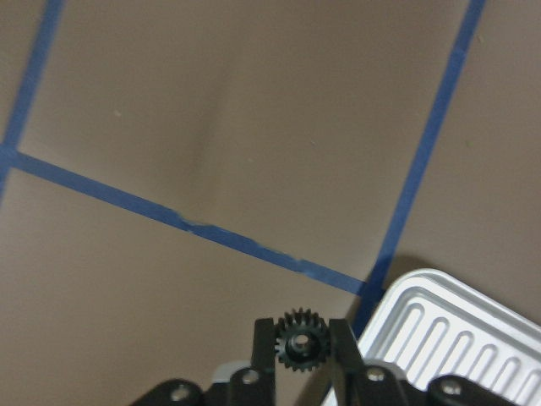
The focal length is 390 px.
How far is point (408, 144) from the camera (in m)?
0.253
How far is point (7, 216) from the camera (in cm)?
23.9
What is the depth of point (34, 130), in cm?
23.5
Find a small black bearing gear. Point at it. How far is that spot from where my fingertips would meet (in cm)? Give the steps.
Where the fingertips would meet: at (301, 344), depth: about 16.0 cm
Small black bearing gear: at (303, 346), depth: about 13.9 cm
Forward = object depth - fingertip depth = 13.9 - 16.0 = -2.1 cm
Right of the fingertips: about -0.1 cm
Down from the fingertips: about -0.7 cm
Straight-line distance = sqrt(forward^2 + right^2 + down^2) = sqrt((-2.1)^2 + (-0.1)^2 + (-0.7)^2) = 2.2 cm
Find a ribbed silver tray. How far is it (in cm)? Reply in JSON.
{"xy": [433, 327], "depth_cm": 26.1}
